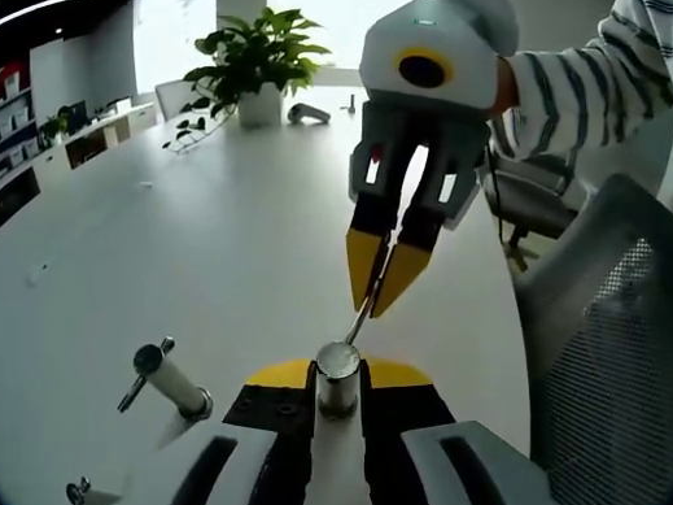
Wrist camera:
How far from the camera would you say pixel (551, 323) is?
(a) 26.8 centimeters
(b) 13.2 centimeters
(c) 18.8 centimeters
(c) 18.8 centimeters

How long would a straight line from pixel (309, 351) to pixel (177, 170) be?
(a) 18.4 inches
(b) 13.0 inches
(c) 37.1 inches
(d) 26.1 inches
(a) 18.4 inches

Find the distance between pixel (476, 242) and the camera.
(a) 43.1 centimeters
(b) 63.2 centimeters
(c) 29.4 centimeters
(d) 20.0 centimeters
(c) 29.4 centimeters

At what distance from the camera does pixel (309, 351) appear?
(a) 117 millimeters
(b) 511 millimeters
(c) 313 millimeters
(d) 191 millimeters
(d) 191 millimeters

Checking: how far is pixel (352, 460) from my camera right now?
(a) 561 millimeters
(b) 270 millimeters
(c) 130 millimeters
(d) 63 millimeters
(c) 130 millimeters

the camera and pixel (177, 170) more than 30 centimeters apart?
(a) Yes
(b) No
(a) Yes

